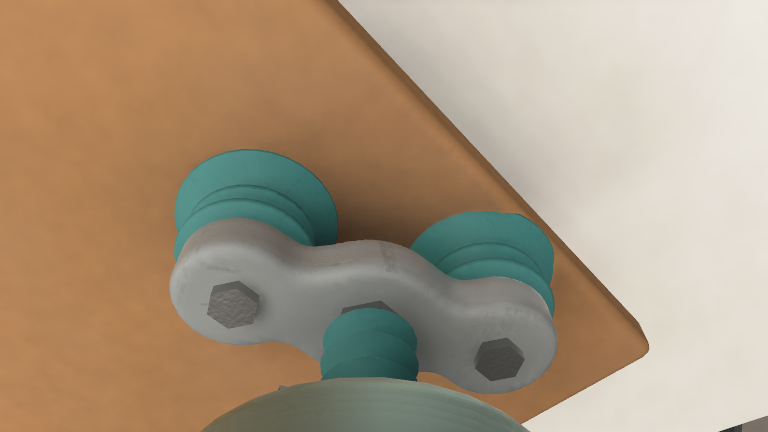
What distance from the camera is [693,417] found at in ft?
0.882

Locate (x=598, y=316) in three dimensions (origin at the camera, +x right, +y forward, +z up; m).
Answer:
(0.048, 0.142, -0.023)

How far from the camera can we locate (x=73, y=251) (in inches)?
5.25

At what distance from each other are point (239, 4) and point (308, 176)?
1.32 inches

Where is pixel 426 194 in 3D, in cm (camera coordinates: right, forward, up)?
(0.8, 12.5, 0.4)

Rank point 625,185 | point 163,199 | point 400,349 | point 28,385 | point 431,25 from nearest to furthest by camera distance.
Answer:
point 400,349, point 163,199, point 28,385, point 431,25, point 625,185

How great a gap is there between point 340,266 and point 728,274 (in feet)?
0.593

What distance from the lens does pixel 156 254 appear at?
0.134 meters

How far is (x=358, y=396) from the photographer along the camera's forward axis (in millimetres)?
65

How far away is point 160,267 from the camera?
13.5cm

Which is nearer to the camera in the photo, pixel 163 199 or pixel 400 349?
pixel 400 349

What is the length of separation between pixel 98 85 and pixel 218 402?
8.3cm

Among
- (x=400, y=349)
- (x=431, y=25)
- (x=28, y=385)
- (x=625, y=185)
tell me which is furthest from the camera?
(x=625, y=185)

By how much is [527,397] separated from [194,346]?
81mm

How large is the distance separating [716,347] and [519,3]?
160mm

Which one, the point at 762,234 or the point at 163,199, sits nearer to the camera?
the point at 163,199

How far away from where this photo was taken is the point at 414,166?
12.2 cm

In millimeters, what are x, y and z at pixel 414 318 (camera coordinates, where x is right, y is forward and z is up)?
(5, 110, -18)

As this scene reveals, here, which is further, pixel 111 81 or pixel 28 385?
pixel 28 385

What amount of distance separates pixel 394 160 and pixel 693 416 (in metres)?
0.218

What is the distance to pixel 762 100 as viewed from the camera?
19.4cm

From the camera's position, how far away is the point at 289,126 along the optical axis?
118 mm

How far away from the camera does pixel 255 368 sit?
0.152 m
